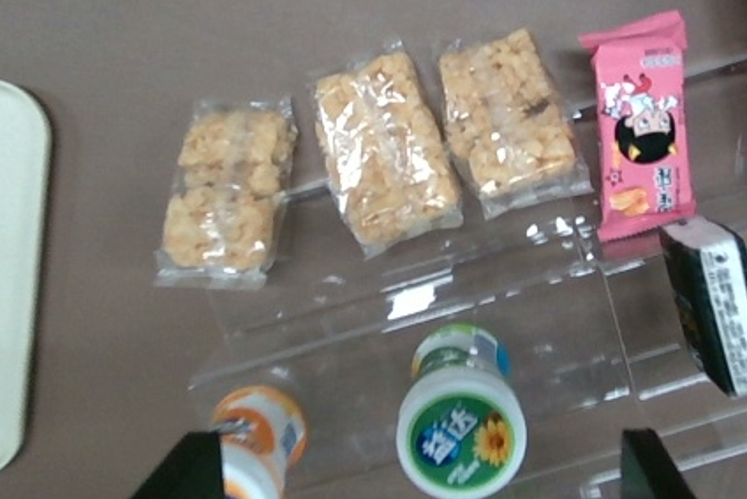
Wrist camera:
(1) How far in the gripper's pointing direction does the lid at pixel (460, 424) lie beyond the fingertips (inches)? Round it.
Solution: The lid at pixel (460, 424): 5 inches.
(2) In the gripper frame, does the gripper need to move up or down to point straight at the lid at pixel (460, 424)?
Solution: It's down.
